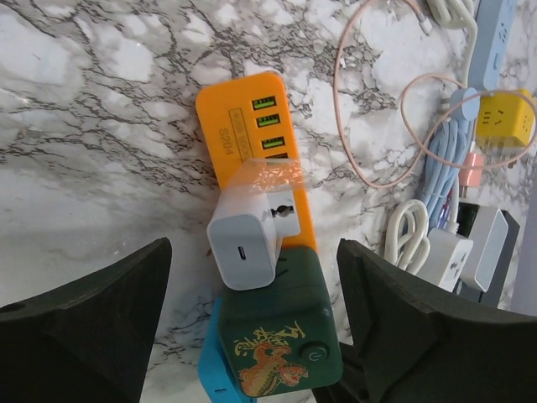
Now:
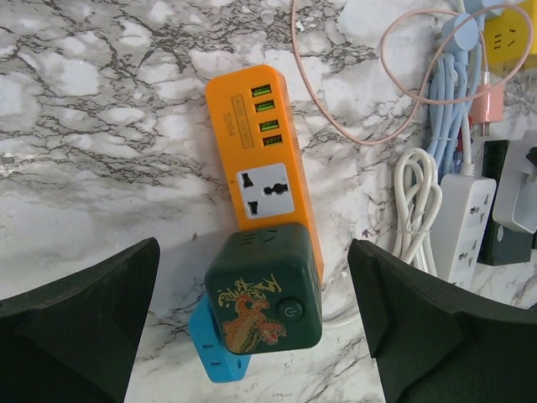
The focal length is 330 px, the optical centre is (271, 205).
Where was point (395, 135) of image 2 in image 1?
[396, 183]
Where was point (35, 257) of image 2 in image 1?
[37, 251]
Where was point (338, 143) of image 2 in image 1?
[351, 181]
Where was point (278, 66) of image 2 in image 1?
[317, 96]
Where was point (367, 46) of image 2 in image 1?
[390, 96]
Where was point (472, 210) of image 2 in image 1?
[452, 265]
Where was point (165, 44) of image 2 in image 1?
[224, 47]
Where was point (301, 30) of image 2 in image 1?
[343, 67]
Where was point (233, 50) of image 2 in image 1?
[283, 71]
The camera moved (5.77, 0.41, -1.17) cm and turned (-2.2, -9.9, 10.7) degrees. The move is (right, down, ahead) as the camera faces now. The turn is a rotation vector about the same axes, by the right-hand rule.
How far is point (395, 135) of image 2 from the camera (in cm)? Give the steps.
Same point in image 1: (396, 183)
Lens distortion: small
Corrected for the turn = (396, 183) rotated by (2.2, 9.9, -10.7) degrees = (459, 137)
Disparity in x = 459 - 395 = 64 px
Pixels from centre = 459 - 271 = 188 px
Depth = (focal length * move right - pixels from centre * move ahead) / disparity = (330 * 5.77 - 188 * (-1.17)) / 64 = (1904.1 - (-219.96)) / 64 = 2124.06 / 64 = 33.2 cm
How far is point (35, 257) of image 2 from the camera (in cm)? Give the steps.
Same point in image 1: (37, 251)
Lens distortion: small
Corrected for the turn = (37, 251) rotated by (2.2, 9.9, -10.7) degrees = (125, 268)
Disparity in x = 125 - 35 = 90 px
Pixels from centre = 125 - 271 = -146 px
Depth = (focal length * move right - pixels from centre * move ahead) / disparity = (330 * 5.77 - (-146) * (-1.17)) / 90 = (1904.1 - 170.82) / 90 = 1733.28 / 90 = 19.3 cm
